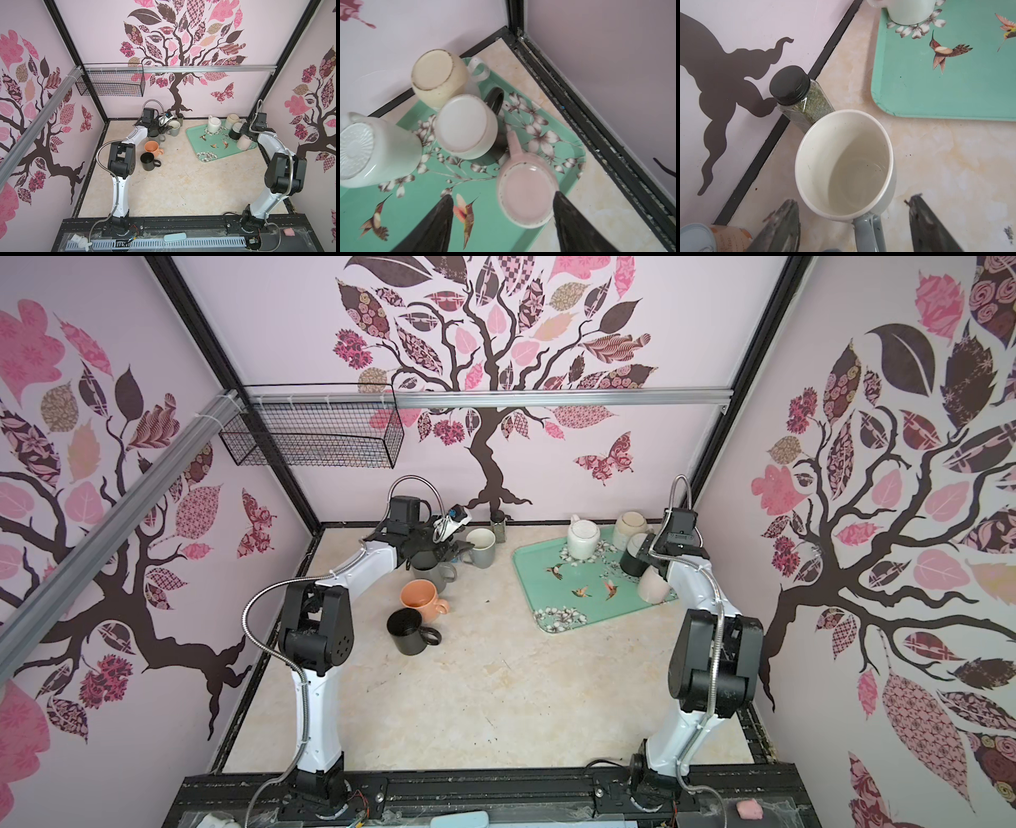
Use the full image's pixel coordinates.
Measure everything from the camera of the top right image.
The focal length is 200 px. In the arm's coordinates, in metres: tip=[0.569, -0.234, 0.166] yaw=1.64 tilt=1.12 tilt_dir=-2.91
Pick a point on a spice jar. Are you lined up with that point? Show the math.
Spice jar: pixel (796, 93)
Where the gripper would land if lowered vertically: (876, 226)
Offset right in the picture ≈ -0.070 m
Offset up in the picture ≈ 0.110 m
Picture right, in the arm's axes = (cos(yaw), sin(yaw)) = (cos(1.64), sin(1.64)) = (-0.069, 0.998)
Picture up, in the arm's axes = (-sin(yaw), cos(yaw)) = (-0.998, -0.069)
Move = offset right × picture right + offset up × picture up = -0.070 × (-0.069, 0.998) + 0.110 × (-0.998, -0.069) = (-0.105, -0.077) m
Goal = tip + move = (0.569, -0.234) + (-0.105, -0.077) = (0.464, -0.311) m
Length of the move = √((-0.105)² + (-0.077)²) = 0.130 m
Lined up (within 0.02 m)? 0.130 ≥ 0.02, so no
